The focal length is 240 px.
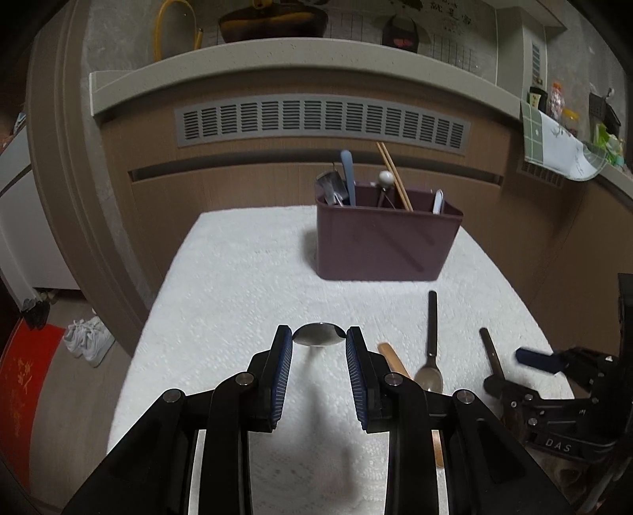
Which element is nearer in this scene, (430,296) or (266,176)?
(430,296)

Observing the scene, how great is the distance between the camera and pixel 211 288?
29.2 cm

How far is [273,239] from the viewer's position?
1.259ft

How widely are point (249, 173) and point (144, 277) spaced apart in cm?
41.8

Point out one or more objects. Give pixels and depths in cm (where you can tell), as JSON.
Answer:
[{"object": "vent grille", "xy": [319, 119], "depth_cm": 37.3}, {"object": "white tablecloth", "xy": [237, 277], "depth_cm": 31.1}, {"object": "maroon utensil holder", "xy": [385, 241], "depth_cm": 27.7}, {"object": "steel smiley spoon", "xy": [319, 334], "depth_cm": 12.7}, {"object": "red mat", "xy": [24, 381]}]

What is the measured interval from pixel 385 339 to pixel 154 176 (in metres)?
0.53

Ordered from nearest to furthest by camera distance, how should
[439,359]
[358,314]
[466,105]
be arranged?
[439,359], [358,314], [466,105]

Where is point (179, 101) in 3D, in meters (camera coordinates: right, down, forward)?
(-0.253, -0.303, 0.314)

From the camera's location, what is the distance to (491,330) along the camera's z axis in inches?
9.77

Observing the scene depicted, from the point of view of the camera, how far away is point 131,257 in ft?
1.59

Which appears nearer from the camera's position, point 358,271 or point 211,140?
point 358,271

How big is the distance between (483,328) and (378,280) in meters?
0.16

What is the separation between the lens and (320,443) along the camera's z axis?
160 millimetres

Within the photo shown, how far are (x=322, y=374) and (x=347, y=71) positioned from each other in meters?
0.45

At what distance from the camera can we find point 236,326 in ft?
0.82

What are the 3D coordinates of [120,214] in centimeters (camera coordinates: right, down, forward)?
(-46.9, -12.6, 43.0)

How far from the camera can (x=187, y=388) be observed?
18.7cm

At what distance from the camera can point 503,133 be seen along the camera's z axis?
377 mm
